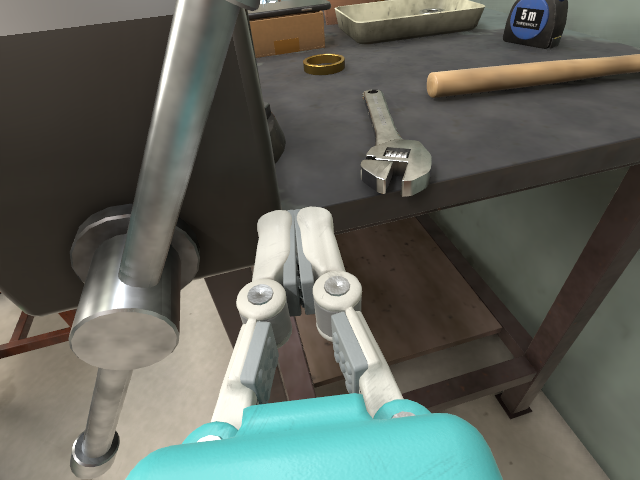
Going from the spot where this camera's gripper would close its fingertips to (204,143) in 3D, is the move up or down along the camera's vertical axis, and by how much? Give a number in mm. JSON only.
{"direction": "up", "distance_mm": 34}

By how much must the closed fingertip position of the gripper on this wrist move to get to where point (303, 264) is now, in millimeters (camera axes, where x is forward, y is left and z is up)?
(-17, -3, -5)

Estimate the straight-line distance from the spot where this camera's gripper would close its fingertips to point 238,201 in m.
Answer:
0.04

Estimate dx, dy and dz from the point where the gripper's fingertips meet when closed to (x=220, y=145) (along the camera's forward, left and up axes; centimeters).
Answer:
(0.4, 2.6, 3.4)

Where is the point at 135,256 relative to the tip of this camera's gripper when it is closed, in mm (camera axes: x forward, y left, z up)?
(-17, 45, -3)

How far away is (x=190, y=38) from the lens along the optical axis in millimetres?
74

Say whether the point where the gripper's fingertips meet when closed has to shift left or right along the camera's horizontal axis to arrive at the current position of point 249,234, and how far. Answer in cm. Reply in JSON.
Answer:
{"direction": "left", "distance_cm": 2.3}

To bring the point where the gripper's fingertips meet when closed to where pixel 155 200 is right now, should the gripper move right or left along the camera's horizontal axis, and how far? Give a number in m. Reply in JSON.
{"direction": "left", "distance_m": 0.035}

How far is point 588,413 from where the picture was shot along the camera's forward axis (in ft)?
2.52

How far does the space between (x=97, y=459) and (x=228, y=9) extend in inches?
7.50

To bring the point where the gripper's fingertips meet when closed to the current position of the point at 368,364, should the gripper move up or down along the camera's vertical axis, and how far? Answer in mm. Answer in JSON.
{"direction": "down", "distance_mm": 25}

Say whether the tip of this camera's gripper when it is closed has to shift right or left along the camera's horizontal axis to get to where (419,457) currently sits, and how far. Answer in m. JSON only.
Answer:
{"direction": "right", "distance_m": 0.022}

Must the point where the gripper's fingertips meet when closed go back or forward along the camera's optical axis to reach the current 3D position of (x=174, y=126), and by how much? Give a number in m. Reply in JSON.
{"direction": "back", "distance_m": 0.037}

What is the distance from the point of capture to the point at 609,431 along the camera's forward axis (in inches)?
28.54

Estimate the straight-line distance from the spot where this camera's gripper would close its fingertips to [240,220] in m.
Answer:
0.04

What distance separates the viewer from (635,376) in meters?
0.64

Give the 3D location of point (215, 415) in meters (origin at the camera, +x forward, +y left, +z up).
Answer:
(0.076, 0.022, -0.037)

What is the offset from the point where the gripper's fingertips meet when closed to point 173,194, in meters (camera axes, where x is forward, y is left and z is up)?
(-0.026, 0.031, 0.014)
